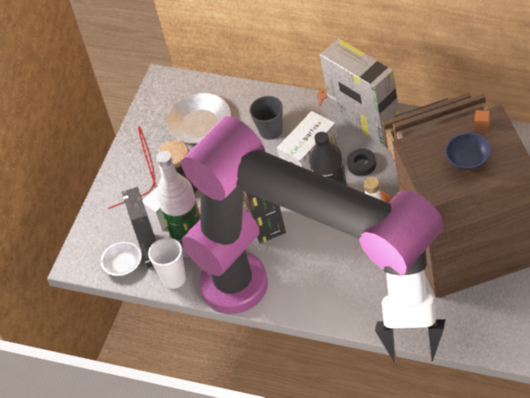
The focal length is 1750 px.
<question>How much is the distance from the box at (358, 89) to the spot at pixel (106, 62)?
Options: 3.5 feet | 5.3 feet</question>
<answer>5.3 feet</answer>
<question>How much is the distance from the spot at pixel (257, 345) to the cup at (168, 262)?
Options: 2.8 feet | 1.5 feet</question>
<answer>2.8 feet</answer>
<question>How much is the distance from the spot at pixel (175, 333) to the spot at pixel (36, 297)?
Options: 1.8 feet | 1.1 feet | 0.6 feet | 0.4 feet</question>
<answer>1.8 feet</answer>
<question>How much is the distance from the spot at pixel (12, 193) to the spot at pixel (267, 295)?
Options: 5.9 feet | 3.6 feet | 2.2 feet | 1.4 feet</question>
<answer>2.2 feet</answer>
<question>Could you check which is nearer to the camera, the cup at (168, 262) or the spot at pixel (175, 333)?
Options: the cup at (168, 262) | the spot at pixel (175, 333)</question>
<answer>the cup at (168, 262)</answer>
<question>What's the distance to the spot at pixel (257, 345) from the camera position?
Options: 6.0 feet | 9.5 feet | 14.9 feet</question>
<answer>14.9 feet</answer>
